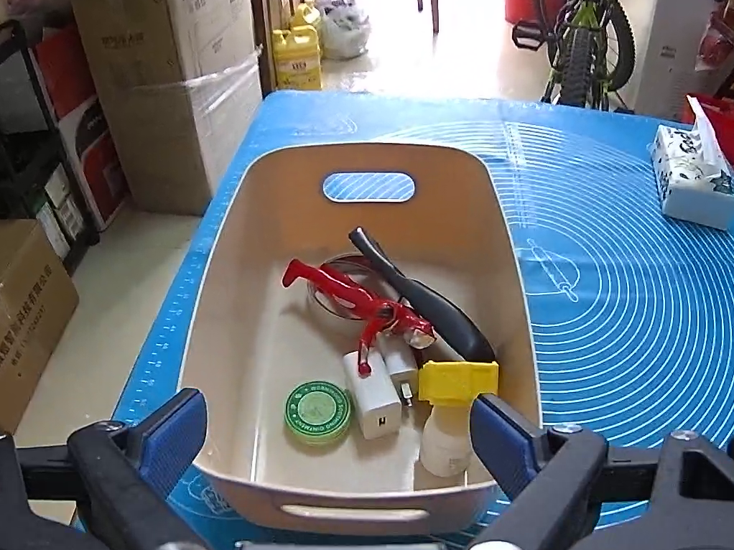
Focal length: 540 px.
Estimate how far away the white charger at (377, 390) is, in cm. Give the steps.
Actual span ≈ 3.0 cm
Opposite edges: (352, 399), (394, 385)
Span in the image = sqrt((394 - 352)^2 + (399 - 385)^2) = 44 px
Depth = focal length * actual span / span in the image = 540 * 3.0 / 44 = 36.8 cm
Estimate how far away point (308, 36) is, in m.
1.573
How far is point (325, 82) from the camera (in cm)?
177.0
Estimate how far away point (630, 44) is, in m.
1.371
